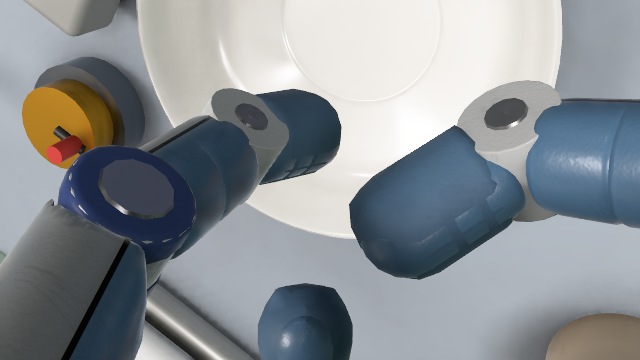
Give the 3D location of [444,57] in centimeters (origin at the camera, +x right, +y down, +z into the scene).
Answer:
(8.8, -8.7, 43.2)

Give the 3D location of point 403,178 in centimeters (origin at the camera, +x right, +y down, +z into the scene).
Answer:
(1.3, 0.0, 9.3)

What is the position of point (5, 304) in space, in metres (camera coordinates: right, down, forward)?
(-0.033, 0.013, 0.063)

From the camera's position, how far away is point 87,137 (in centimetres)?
52.0

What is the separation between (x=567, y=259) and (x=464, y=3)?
8.47 inches

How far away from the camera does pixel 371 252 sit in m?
0.095

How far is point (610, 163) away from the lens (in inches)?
3.12

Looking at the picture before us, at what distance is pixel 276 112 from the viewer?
11.7 centimetres

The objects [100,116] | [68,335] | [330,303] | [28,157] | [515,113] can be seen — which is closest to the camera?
[68,335]

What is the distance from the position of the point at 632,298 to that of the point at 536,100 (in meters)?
0.445

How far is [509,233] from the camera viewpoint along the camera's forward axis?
484mm

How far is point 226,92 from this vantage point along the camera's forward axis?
113mm

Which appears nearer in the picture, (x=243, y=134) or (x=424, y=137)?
(x=243, y=134)

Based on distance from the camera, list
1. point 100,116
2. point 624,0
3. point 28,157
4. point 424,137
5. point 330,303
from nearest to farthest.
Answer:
1. point 330,303
2. point 624,0
3. point 424,137
4. point 100,116
5. point 28,157

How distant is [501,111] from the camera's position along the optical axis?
0.306 ft

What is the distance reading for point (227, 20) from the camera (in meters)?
0.466

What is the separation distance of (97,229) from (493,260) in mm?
462

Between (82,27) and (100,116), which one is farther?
(100,116)

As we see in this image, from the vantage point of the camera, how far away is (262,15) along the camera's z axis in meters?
0.465

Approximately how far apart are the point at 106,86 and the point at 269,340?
46.2cm

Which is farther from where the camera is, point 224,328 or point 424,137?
point 224,328

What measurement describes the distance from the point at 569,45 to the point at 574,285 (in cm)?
19.2

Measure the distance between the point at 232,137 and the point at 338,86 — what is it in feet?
1.243
